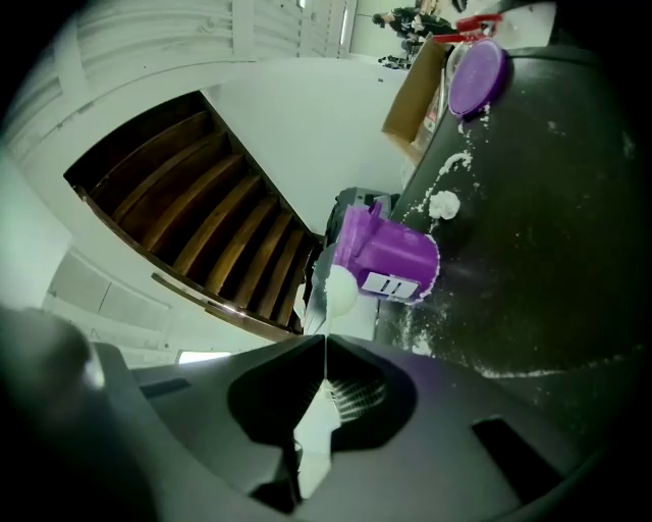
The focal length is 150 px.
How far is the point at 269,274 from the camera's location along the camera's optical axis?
1558 mm

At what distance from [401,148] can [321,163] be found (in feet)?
2.99

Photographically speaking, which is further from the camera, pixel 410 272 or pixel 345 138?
pixel 345 138

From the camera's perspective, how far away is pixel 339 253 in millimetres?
206

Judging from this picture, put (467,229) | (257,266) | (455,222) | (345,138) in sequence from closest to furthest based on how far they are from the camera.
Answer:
(467,229)
(455,222)
(345,138)
(257,266)

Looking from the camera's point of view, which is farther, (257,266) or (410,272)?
(257,266)

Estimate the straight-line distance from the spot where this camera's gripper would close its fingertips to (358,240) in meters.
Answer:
0.13

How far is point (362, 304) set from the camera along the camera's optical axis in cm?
56.5

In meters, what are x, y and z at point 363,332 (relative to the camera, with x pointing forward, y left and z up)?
(0.562, -0.150, -0.296)

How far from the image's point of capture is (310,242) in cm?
213.2

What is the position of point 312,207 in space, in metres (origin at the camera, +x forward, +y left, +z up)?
(1.711, 0.152, 0.587)

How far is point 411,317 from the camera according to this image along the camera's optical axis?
0.24m

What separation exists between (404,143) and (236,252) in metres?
1.37

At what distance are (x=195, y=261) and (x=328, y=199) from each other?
4.442 feet

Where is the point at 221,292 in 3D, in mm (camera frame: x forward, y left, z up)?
(1036, 801, -261)

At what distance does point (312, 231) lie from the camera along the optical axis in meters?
2.05

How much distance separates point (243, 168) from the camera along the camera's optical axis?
129.5cm

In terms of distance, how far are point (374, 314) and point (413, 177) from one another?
1.583 ft

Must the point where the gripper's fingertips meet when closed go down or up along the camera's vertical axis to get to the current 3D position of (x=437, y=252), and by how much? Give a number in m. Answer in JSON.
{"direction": "up", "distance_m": 0.063}

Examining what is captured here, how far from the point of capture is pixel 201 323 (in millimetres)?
1565

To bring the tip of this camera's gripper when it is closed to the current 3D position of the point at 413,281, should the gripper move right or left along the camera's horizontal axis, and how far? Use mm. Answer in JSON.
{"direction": "right", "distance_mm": 139}

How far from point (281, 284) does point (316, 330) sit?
1029 millimetres

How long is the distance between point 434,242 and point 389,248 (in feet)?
0.33

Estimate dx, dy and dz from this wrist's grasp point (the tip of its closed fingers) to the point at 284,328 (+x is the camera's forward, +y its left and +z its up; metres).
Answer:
(1.411, 0.426, -0.699)

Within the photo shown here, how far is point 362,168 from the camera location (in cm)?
126.8

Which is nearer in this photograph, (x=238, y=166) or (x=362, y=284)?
(x=362, y=284)

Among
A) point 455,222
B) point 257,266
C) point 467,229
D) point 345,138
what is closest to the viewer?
point 467,229
